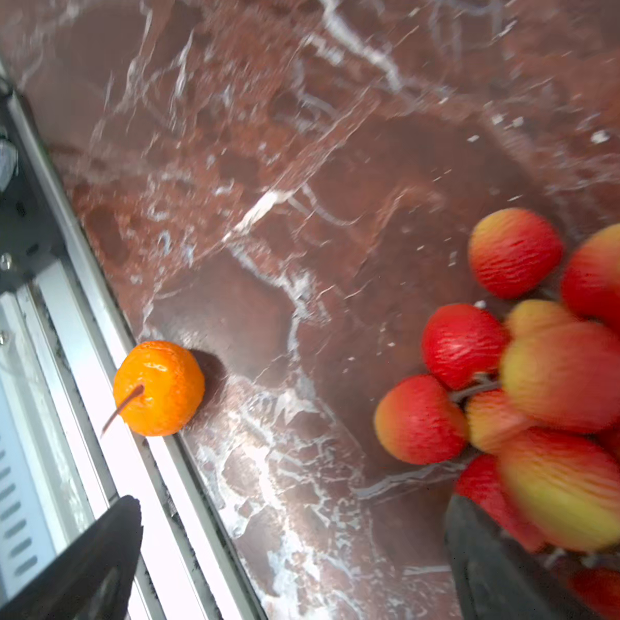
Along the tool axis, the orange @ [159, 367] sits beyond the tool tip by 9.8 cm.
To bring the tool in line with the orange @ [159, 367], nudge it left.
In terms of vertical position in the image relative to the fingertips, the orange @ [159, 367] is further up.
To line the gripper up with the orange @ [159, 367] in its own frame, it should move 7.0 cm to the left and 2.5 cm down.
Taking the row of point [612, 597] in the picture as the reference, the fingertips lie above it.
